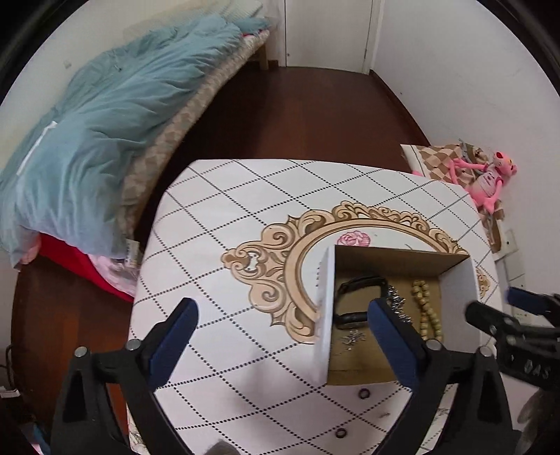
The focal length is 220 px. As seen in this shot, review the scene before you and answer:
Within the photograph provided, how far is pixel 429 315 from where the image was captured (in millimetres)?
201

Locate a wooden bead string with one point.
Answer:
(425,312)

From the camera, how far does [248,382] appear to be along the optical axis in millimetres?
190

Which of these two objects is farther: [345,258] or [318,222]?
[318,222]

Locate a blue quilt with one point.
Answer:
(88, 133)

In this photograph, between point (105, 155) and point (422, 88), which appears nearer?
point (105, 155)

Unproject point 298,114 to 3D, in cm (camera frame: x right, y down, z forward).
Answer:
(10.8, -76.1, 117.3)

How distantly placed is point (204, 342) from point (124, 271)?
0.245 metres

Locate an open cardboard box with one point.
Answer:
[324, 298]

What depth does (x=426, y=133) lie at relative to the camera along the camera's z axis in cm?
97.1

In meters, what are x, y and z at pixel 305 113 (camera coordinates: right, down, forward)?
(0.148, -0.776, 1.180)

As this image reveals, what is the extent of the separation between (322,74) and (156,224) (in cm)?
207.6

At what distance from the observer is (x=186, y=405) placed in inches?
6.75

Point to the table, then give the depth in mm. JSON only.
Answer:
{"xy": [228, 217], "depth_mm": 286}

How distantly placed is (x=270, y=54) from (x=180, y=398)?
95.25 inches

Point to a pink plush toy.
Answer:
(490, 180)

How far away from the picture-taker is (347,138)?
41.73 inches

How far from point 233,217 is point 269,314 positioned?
0.449ft

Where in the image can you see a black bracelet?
[357,285]

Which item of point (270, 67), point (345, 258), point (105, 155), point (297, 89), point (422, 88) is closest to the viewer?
point (345, 258)

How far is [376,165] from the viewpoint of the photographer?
38.04 inches

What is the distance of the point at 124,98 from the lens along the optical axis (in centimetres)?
27.8

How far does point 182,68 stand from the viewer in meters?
0.410
